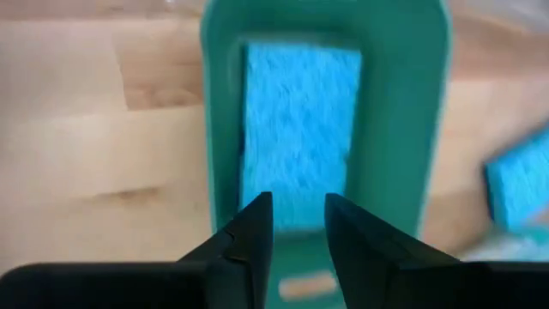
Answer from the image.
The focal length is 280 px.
Q: gripper axis vs the green container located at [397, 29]: inside 3 centimetres? True or false?
A: false
Q: How much should the claw move across and up or down to aim at the blue sponge located at [302, 75] (cm)? Just the number. Count right and down as positive.
A: [0.3, -4.6]
Q: Tell me the along-axis distance from the gripper's tips to the blue sponge located at [302, 75]. In cm, please. Just the number.
A: 5.2
